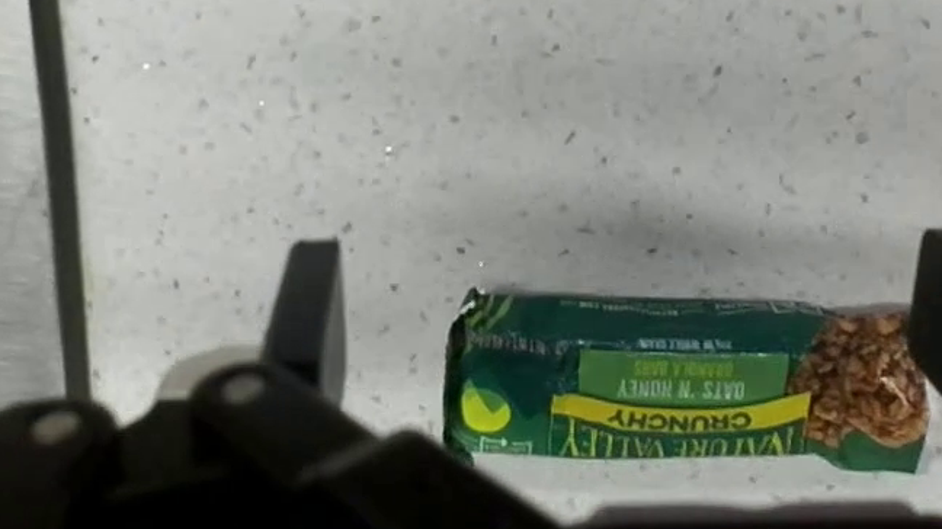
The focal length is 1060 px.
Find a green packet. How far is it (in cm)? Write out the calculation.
Pixel: (589, 375)
Endpoints: (684, 457), (689, 300)
Apparent size = √((689 − 684)² + (457 − 300)²) = 157 px
True size ≈ 4.1 cm
Distance = focal length × true size / apparent size = 1060 × 4.1 / 157 = 27.7 cm
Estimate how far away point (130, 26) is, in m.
0.270
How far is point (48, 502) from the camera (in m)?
0.094
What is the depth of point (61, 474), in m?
0.098
